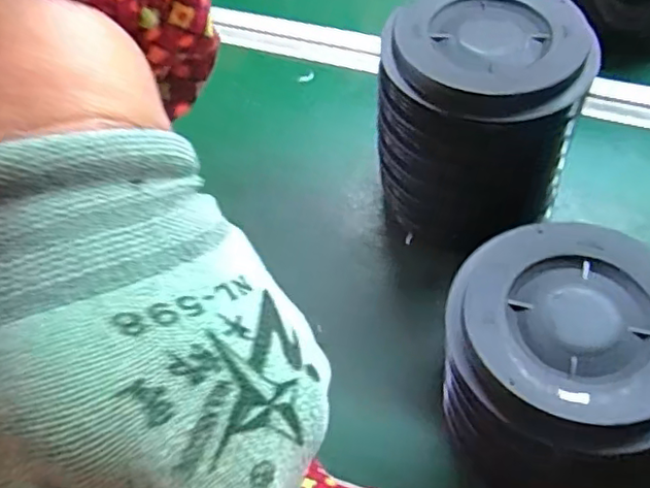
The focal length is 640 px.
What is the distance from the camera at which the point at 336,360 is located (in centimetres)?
42.7

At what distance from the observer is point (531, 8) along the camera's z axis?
1.224 ft

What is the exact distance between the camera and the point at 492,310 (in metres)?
0.308

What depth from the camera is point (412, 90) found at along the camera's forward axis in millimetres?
347

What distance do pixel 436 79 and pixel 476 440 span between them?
0.208 meters

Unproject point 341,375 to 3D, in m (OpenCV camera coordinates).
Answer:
(0.011, 0.085, 0.420)

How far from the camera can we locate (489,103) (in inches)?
12.98

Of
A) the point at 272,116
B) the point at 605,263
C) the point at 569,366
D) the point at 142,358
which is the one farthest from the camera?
the point at 272,116

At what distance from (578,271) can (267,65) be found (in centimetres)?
35.7

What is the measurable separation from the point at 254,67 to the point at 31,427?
0.495m

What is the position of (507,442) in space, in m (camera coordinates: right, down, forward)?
(0.106, 0.115, 0.372)

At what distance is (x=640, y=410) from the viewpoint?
26.8cm

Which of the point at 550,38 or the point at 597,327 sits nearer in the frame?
the point at 597,327

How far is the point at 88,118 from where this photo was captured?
147mm

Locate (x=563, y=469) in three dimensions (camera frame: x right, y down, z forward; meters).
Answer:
(0.134, 0.126, 0.357)

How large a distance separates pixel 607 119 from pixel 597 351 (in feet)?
0.884

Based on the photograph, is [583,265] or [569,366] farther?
[583,265]

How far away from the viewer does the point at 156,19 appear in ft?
0.593

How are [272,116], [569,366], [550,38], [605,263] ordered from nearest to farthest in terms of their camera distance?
[569,366] → [605,263] → [550,38] → [272,116]

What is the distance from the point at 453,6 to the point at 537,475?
0.275 meters

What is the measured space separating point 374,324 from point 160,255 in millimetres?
302

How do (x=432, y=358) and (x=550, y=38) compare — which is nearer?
(x=550, y=38)

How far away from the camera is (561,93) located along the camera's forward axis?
334mm
